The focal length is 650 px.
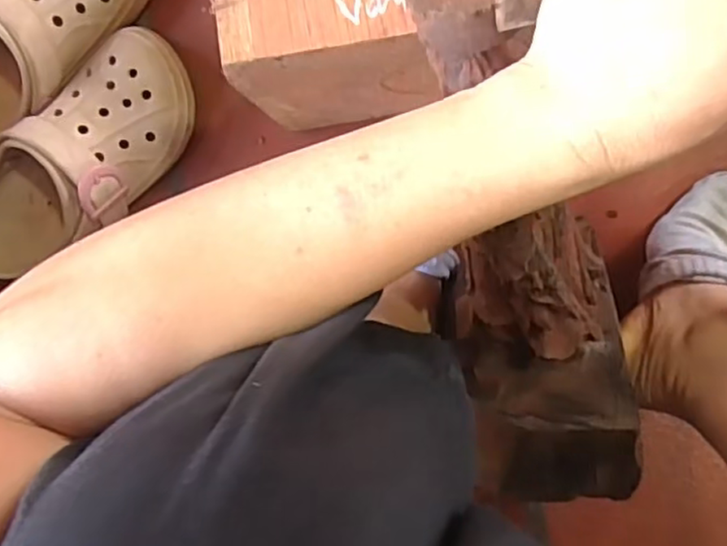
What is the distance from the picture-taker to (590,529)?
2.020ft

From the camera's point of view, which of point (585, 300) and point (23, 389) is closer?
point (23, 389)

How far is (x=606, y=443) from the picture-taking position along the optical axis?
0.40 meters

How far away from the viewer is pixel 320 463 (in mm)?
151

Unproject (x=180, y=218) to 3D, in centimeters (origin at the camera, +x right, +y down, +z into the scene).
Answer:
(-6.2, -1.9, 21.5)

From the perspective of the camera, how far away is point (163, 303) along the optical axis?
7.81 inches

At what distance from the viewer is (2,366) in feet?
0.62

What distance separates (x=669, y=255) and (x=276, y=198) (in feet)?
1.20

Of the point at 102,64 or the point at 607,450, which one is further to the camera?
the point at 102,64

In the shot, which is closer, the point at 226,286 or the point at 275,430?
the point at 275,430

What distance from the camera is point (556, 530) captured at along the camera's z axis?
0.61 m

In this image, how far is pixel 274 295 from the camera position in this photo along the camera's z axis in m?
0.21

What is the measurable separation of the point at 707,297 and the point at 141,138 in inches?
17.28

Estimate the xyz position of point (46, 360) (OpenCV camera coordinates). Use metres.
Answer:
(-0.093, 0.026, 0.191)

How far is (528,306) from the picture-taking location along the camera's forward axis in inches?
14.58

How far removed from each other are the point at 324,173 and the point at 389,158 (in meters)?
0.02

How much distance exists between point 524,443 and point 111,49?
0.42 meters

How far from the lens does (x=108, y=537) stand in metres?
0.12

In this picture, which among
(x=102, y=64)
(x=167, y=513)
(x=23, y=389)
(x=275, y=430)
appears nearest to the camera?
(x=167, y=513)

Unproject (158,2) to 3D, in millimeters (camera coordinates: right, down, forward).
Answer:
(-178, -235, 540)

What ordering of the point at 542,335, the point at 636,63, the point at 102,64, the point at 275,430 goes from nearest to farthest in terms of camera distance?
the point at 275,430, the point at 636,63, the point at 542,335, the point at 102,64

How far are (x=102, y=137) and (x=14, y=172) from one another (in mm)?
97

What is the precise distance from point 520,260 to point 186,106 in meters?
0.33
